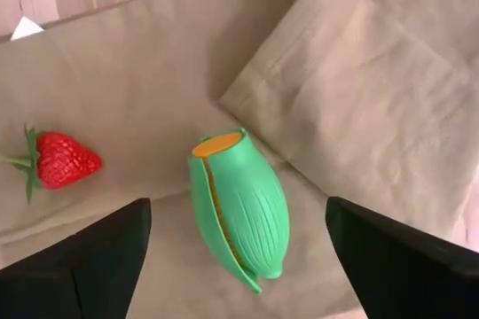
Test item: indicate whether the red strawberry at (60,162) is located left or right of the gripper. It's left for the red strawberry at (60,162).
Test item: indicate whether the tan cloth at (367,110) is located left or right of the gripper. It's right for the tan cloth at (367,110).
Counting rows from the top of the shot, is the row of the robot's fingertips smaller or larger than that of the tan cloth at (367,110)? The row number is larger for the robot's fingertips.
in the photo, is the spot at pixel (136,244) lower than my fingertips Yes.
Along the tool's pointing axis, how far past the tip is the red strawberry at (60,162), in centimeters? Something like 4.6 cm.
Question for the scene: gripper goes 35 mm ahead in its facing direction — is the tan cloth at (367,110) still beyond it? yes
